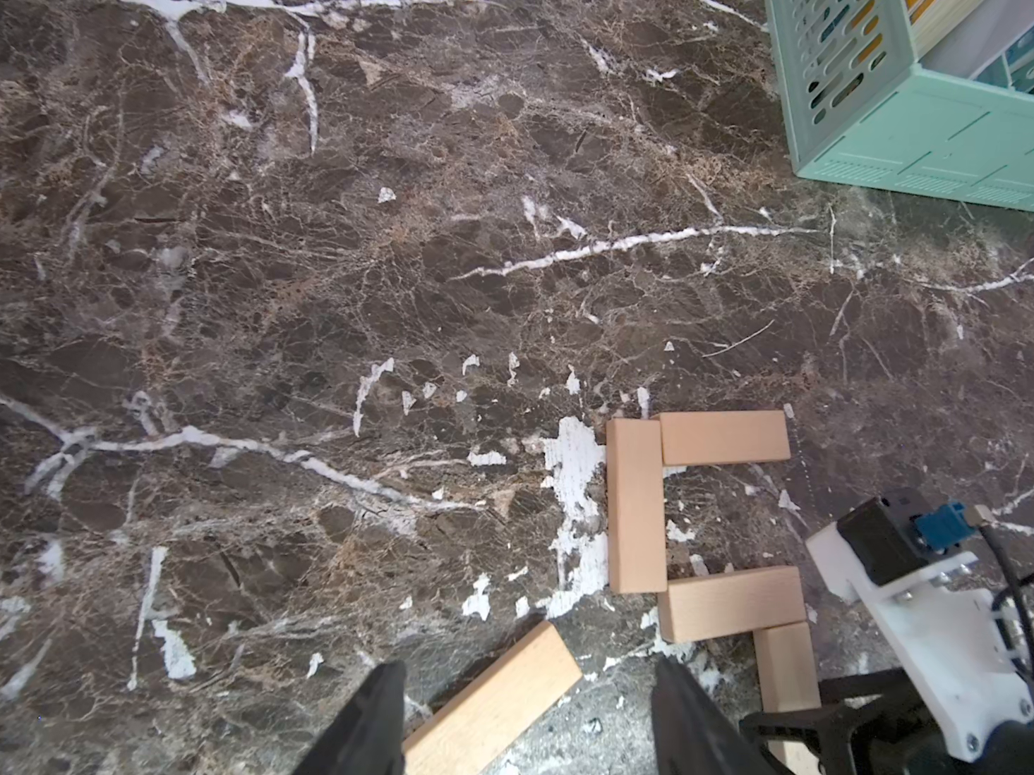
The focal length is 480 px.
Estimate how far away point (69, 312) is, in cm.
21.6
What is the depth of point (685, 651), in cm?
26.9
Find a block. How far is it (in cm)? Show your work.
Position in the image: (506, 699)
Opposite edges: (463, 689), (513, 742)
Apparent span = √((513 - 463)² + (742 - 689)²) = 73 px
Physical span ≈ 3.3 cm
Distance from the camera = focal length × physical span / apparent span = 480 × 3.3 / 73 = 21.7 cm
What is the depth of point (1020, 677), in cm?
18.7
